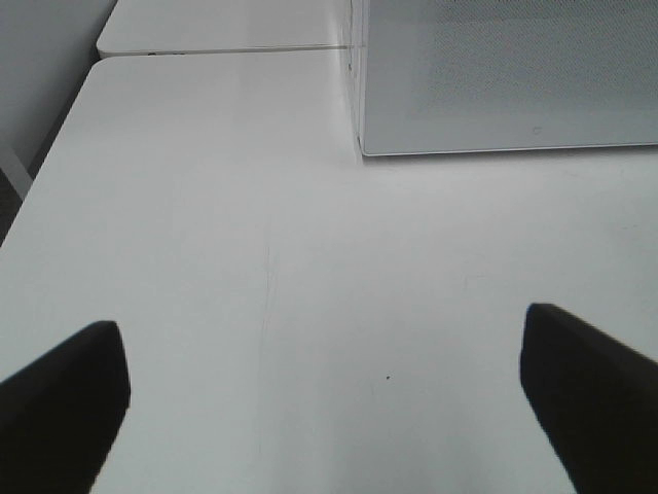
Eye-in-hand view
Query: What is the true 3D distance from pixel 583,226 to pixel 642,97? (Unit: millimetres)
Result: 132 mm
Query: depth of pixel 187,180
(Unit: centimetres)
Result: 52.0 cm
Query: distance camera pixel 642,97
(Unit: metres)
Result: 0.467 m
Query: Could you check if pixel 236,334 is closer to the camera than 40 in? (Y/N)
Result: Y
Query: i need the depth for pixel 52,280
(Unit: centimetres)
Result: 43.9 cm
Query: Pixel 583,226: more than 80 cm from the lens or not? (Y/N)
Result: N
